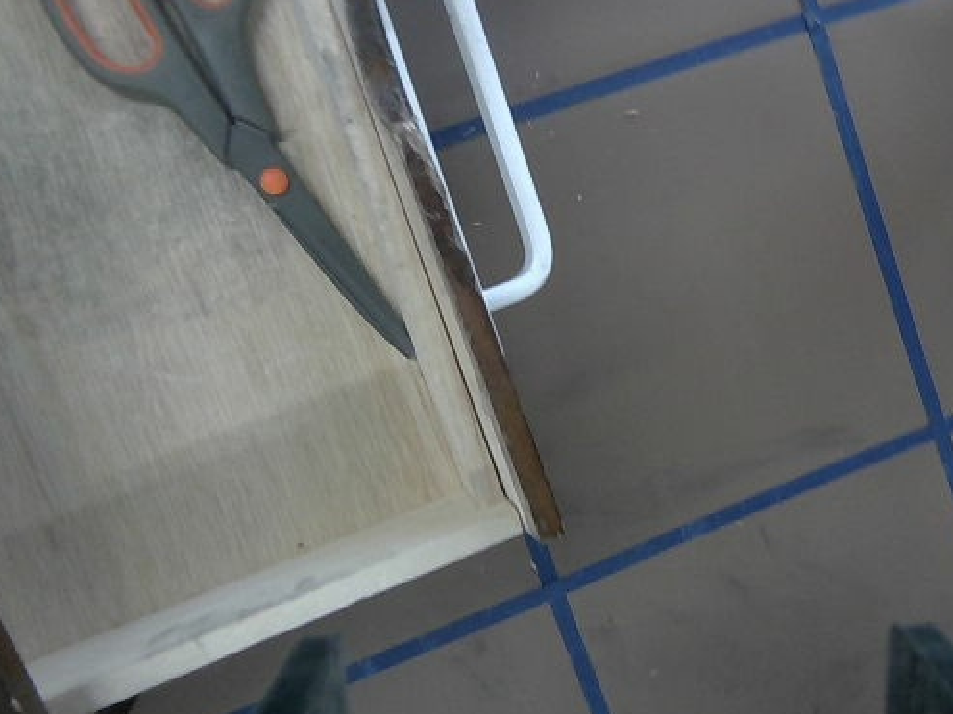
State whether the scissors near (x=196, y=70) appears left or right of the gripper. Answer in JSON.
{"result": "left"}
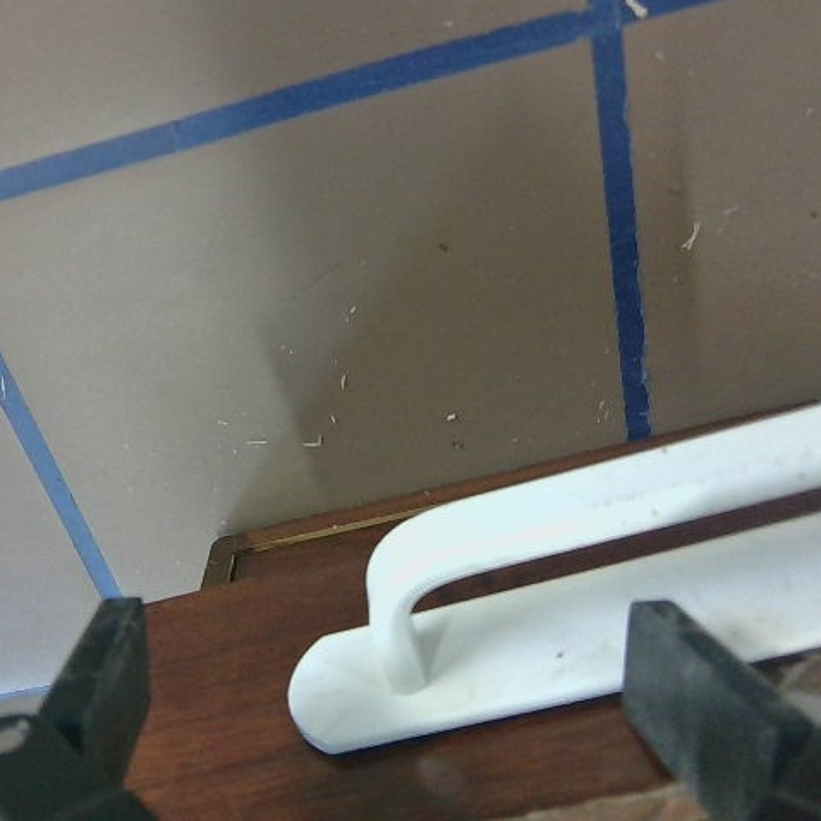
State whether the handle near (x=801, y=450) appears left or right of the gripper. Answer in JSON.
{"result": "right"}
